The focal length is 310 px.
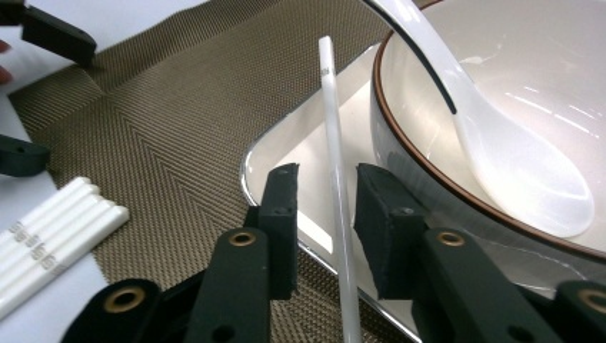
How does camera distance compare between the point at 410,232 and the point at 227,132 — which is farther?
the point at 227,132

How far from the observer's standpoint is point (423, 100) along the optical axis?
13.2cm

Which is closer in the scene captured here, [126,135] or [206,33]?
[126,135]

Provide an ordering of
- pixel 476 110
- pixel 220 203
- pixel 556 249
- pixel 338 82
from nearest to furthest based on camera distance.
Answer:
pixel 556 249 < pixel 476 110 < pixel 220 203 < pixel 338 82

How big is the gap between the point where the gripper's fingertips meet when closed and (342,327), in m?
0.054

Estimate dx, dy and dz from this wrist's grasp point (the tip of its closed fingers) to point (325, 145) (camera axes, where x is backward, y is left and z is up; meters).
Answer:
(-0.053, -0.003, 0.020)

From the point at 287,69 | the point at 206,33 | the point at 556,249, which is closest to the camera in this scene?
the point at 556,249

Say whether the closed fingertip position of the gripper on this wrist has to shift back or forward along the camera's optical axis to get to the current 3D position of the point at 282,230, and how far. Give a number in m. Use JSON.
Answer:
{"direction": "back", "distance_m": 0.039}

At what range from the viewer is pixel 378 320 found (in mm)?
119

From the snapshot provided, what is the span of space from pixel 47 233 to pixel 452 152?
18.4 cm

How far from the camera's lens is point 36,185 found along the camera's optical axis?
0.166 metres

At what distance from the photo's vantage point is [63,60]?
0.232 metres

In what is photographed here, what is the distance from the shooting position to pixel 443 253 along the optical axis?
6.2 cm

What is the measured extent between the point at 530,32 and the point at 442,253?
0.122m

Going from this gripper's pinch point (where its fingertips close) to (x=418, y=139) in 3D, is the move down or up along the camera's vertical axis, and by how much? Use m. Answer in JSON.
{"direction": "up", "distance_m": 0.020}

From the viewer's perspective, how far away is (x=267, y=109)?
0.188 metres

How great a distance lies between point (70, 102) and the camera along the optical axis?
206 millimetres

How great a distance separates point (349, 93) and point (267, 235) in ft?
0.428

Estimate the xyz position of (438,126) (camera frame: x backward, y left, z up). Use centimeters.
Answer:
(-13.3, -5.8, 1.9)

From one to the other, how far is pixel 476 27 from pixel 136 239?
17.7 centimetres

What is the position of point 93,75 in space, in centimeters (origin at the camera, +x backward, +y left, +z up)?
(-22.1, 15.0, 6.9)

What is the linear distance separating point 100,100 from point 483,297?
0.761ft

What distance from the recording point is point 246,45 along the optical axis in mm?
228

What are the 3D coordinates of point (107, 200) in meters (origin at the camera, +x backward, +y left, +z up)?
(-0.150, 0.094, -0.014)

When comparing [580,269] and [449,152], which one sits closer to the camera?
[580,269]

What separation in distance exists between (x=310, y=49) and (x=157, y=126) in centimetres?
11.5

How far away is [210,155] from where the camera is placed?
0.558 feet
